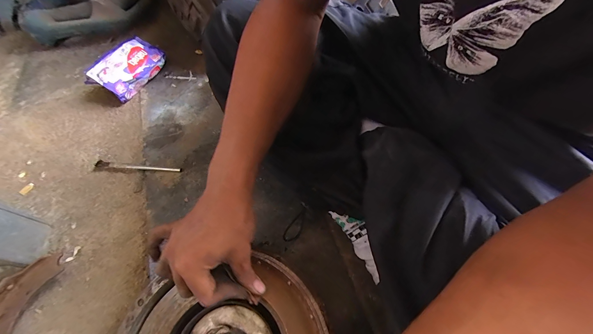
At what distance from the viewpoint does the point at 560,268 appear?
0.17 metres

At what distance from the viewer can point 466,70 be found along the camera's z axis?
0.23 m

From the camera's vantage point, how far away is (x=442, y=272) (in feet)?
0.79

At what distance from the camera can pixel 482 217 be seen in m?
0.26

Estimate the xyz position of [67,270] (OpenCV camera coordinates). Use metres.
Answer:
(-0.359, 0.163, 0.392)

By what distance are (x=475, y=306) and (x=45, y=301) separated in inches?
21.52

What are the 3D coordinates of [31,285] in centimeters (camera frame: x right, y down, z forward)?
(-38.7, 17.3, 36.5)

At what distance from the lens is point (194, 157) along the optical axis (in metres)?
0.50

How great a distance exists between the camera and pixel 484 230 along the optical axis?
249 mm

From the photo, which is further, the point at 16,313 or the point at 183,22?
the point at 183,22

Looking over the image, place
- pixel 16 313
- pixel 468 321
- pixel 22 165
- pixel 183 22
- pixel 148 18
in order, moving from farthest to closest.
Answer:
pixel 148 18
pixel 183 22
pixel 22 165
pixel 16 313
pixel 468 321

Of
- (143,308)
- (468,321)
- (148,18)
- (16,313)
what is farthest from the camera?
(148,18)

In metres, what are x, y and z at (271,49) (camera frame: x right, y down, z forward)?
(-0.028, -0.131, 0.278)

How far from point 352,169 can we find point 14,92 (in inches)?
31.81

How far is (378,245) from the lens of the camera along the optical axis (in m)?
0.29

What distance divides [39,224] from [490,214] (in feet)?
2.08

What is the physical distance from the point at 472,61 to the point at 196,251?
302 mm

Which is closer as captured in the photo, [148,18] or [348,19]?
[348,19]

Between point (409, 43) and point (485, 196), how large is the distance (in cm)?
24.4

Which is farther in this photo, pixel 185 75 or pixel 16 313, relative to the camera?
pixel 185 75

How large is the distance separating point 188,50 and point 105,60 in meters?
0.19

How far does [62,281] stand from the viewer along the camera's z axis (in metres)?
0.39

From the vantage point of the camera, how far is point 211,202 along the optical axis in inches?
10.28
